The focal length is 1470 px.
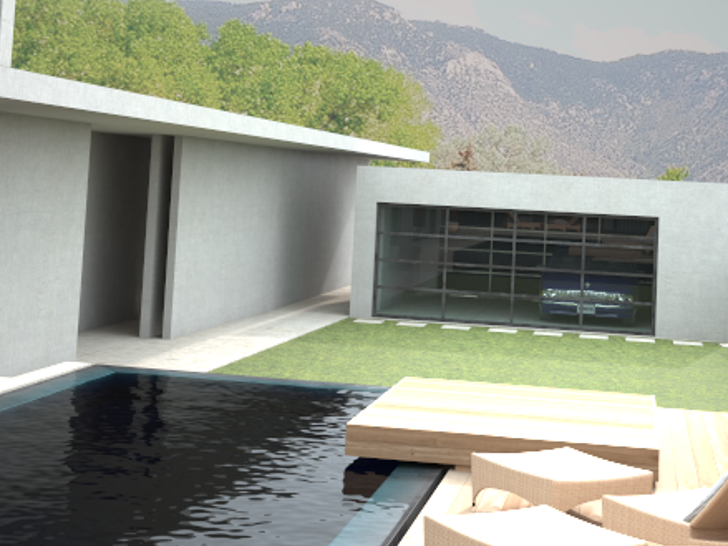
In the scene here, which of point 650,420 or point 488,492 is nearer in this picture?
point 488,492

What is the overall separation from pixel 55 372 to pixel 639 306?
1543 cm

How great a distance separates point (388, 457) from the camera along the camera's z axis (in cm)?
977

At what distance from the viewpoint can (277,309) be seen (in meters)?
28.1

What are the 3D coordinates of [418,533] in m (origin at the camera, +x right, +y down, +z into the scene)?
(0.29, 1.34, 7.96)

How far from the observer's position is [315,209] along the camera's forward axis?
31080 millimetres

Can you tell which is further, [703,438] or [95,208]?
[95,208]

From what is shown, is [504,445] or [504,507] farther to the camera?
[504,445]

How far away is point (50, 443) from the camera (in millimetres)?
9939

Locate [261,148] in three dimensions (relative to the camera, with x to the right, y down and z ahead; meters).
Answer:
(-1.84, -2.22, 26.22)

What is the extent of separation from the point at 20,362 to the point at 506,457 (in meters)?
9.10

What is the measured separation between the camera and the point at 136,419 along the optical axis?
11.1 meters

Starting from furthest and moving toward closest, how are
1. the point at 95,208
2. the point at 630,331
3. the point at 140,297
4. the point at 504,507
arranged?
the point at 630,331
the point at 140,297
the point at 95,208
the point at 504,507

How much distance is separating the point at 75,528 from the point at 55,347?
32.9 feet

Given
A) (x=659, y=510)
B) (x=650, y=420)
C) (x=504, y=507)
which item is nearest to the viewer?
(x=659, y=510)

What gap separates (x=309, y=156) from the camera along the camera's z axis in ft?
98.8

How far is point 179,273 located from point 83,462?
41.8 ft

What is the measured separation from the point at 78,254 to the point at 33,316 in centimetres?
139

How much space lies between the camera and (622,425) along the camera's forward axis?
10.3 meters

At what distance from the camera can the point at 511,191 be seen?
26778mm

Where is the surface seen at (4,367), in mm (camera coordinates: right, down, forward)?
(-3874, 993, 16120)

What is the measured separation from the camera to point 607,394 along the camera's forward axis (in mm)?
11855

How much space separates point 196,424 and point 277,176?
16831mm
